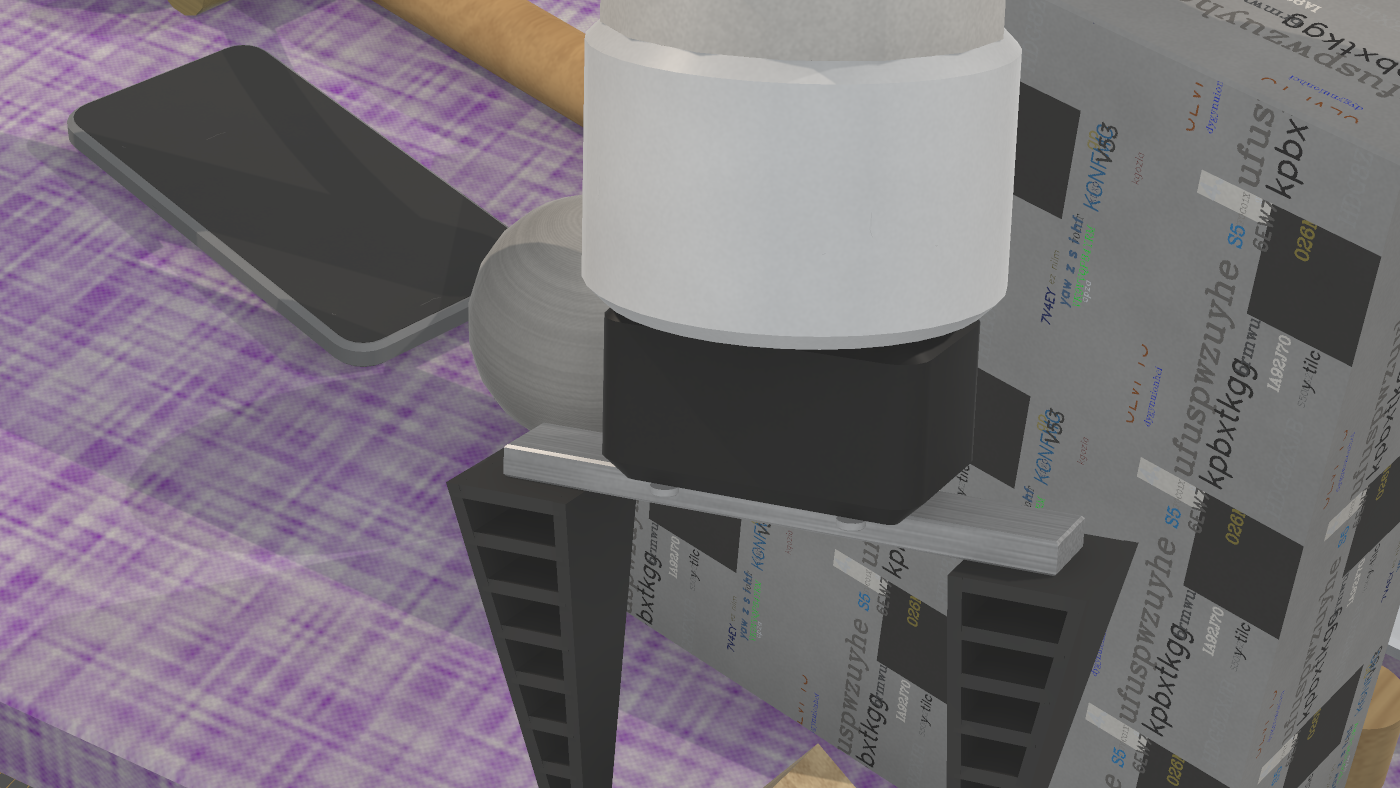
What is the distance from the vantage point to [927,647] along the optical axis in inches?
24.62

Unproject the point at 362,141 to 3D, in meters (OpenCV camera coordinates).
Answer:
(-0.100, -0.075, 0.834)

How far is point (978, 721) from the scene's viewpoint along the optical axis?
1.527ft

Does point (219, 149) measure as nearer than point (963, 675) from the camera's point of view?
No

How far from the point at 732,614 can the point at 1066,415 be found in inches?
5.23

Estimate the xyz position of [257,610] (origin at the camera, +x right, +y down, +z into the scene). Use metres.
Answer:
(-0.109, 0.053, 0.690)

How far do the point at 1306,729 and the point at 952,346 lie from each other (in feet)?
0.607

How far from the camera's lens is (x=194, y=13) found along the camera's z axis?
892 millimetres

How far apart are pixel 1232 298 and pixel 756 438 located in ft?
0.362

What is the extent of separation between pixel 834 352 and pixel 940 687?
0.195 metres

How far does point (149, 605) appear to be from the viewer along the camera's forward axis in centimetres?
68.9

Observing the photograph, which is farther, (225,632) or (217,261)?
(217,261)

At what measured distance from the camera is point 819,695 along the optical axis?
2.165ft

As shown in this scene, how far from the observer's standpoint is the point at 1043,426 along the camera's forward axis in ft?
1.865

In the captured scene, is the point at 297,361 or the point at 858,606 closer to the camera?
the point at 858,606

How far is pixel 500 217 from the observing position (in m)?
0.822

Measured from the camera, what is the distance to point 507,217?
2.699 ft
